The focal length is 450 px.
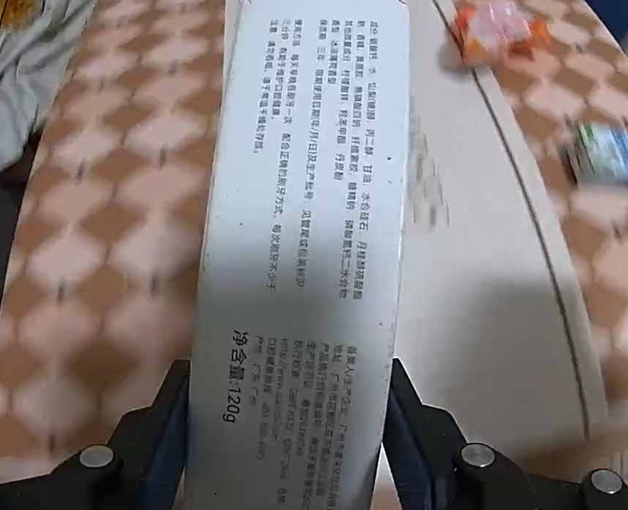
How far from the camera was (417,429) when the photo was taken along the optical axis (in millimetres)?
90

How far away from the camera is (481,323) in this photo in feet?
0.938

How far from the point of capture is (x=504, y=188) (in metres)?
0.326

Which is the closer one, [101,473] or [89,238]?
[101,473]

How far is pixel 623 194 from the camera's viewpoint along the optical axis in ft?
1.045

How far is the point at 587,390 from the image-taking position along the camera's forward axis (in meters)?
0.260

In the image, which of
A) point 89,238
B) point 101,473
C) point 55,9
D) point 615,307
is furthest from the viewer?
point 55,9

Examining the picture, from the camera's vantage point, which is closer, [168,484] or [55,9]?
[168,484]

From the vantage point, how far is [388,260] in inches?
3.97

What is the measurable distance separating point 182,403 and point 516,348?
0.807ft

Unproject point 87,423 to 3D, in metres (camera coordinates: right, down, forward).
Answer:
(-0.154, 0.118, 0.266)

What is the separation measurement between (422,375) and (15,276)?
324 millimetres

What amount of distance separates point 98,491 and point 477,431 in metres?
0.249

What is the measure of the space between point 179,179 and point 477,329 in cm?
24.9

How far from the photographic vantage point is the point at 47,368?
0.925 feet

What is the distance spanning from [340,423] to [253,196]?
56mm

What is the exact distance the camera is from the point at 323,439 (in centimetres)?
9.7

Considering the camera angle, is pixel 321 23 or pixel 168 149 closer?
pixel 321 23

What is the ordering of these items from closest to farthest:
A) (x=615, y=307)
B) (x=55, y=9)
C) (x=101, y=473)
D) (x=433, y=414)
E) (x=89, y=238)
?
(x=101, y=473), (x=433, y=414), (x=615, y=307), (x=89, y=238), (x=55, y=9)

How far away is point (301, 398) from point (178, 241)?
0.245 m

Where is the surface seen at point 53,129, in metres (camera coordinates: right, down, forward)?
(-0.253, -0.124, 0.375)

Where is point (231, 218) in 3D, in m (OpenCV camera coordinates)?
(-0.019, -0.009, 0.104)

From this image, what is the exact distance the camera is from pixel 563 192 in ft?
1.056
